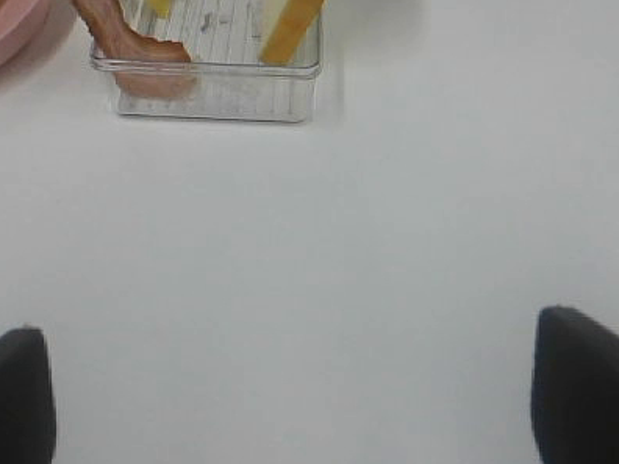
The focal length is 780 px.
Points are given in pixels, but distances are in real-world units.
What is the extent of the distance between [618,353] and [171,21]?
469mm

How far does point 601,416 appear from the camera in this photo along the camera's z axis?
10.2 cm

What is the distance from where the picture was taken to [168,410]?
365 mm

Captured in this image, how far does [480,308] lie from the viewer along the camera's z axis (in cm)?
40.2

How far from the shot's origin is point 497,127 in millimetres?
476

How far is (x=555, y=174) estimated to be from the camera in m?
0.46

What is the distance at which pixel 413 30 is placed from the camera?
0.53 meters

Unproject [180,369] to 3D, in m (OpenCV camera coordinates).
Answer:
(-0.062, 0.065, 0.377)

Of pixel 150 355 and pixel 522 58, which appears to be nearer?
pixel 150 355

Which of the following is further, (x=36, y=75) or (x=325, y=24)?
(x=325, y=24)

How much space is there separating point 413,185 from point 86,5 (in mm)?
210

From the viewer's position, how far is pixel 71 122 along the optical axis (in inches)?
18.41

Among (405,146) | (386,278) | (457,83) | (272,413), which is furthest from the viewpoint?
(457,83)

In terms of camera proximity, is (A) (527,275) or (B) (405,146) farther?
(B) (405,146)

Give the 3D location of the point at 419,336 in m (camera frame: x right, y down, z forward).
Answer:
(0.054, 0.051, 0.391)

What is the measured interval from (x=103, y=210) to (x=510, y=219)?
22.4 cm

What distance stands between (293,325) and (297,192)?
0.278 ft

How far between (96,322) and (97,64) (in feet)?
0.48

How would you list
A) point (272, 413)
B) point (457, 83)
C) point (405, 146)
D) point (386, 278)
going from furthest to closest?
1. point (457, 83)
2. point (405, 146)
3. point (386, 278)
4. point (272, 413)

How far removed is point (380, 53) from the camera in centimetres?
51.2

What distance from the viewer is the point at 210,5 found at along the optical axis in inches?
21.06

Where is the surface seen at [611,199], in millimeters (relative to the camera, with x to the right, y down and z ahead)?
(169, -19, 446)

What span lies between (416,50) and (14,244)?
0.917 feet
